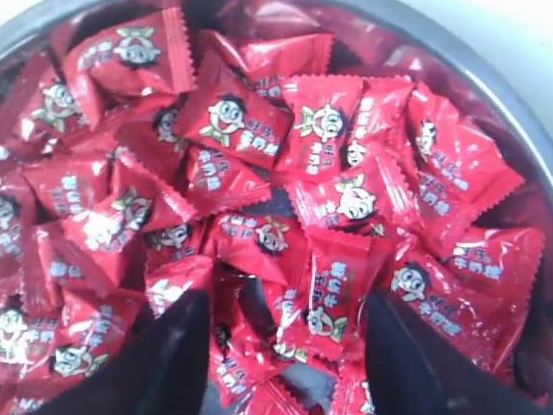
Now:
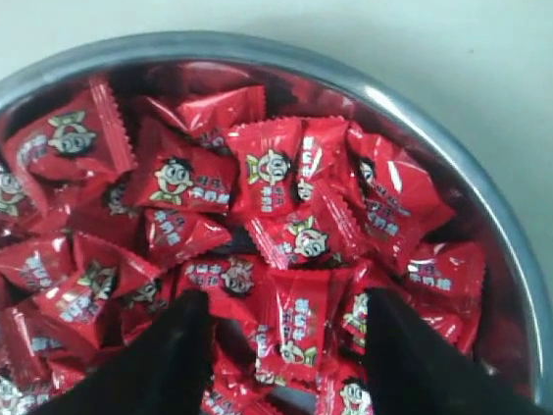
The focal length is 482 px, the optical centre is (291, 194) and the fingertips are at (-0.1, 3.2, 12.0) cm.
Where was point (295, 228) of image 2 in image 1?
[343, 185]
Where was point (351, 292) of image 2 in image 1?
[390, 268]
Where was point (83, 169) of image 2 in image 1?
[142, 82]
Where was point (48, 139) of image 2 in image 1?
[114, 47]
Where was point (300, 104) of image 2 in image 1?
[364, 65]
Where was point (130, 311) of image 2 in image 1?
[157, 253]
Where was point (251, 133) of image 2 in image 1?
[310, 86]
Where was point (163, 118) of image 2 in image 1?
[225, 55]
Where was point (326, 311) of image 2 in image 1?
[363, 282]
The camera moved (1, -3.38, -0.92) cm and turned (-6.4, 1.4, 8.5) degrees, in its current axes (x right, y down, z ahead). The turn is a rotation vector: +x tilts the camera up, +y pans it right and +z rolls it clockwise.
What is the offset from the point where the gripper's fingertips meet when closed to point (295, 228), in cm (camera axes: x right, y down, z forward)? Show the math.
Same point in image 1: (343, 185)
Lens distortion: small
Corrected for the turn = (343, 185) rotated by (6.4, -1.4, -8.5) degrees = (326, 124)
Shift in y = 124 - 228 = -104 px
Pixels from centre = 124 - 194 = -70 px
Depth = (focal length × move down - pixels from centre × move ahead) / shift = (482 × (-3.38) - (-70) × (-0.92)) / (-104) = (-1629.16 - 64.4) / (-104) = -1693.56 / (-104) = 16.3 cm
Right of the camera = (x - centre x) × depth / focal length = (295 - 291) × 16.3 / 482 = 0.1 cm
Down from the camera = (y - centre y) × depth / focal length = (228 - 194) × 16.3 / 482 = 1.1 cm
Offset = (right, down, depth) - fingertips = (0.1, 1.1, 16.3) - (-0.1, 3.2, 12.0) = (0.2, -2.1, 4.3) cm
Between the fingers? no
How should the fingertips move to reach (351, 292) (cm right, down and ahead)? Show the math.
Same point in image 1: (390, 268)
Lens distortion: small
Corrected for the turn = (390, 268) rotated by (6.4, -1.4, -8.5) degrees = (383, 199)
Shift in y = 199 - 292 = -93 px
Pixels from centre = 199 - 194 = 5 px
Depth = (focal length × move down - pixels from centre × move ahead) / shift = (482 × (-3.38) - 5 × (-0.92)) / (-93) = (-1629.16 - (-4.6)) / (-93) = -1624.56 / (-93) = 17.5 cm
Right of the camera = (x - centre x) × depth / focal length = (351 - 291) × 17.5 / 482 = 2.2 cm
Down from the camera = (y - centre y) × depth / focal length = (292 - 194) × 17.5 / 482 = 3.6 cm
Offset = (right, down, depth) - fingertips = (2.2, 3.6, 17.5) - (-0.1, 3.2, 12.0) = (2.3, 0.4, 5.5) cm
Between the fingers? no
